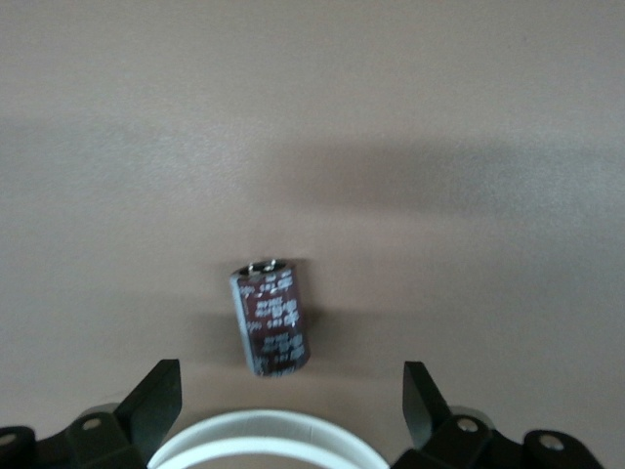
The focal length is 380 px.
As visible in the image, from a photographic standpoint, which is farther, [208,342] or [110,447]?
[208,342]

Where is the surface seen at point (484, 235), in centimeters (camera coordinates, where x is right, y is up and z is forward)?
(8.0, 0.1, 17.9)

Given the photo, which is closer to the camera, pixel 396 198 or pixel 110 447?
pixel 110 447

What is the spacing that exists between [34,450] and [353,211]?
0.458 ft

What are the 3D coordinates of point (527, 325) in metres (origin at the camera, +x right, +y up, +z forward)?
(0.106, -0.043, 0.187)

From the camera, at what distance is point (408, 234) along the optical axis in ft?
0.591

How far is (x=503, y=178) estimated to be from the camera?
6.86 inches

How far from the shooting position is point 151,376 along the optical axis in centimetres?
13.3

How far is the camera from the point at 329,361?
0.633ft

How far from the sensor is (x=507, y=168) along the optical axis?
173 millimetres

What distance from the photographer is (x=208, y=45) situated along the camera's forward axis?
0.547 feet

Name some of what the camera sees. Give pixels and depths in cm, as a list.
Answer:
- capacitor (270, 319): 16.2 cm

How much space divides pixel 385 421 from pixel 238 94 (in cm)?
17.9

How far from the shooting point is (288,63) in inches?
6.58

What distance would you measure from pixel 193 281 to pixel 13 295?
0.093m

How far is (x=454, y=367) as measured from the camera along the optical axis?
0.630 ft

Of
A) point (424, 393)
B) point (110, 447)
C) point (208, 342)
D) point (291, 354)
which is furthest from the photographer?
point (208, 342)

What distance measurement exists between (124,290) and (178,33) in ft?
0.406
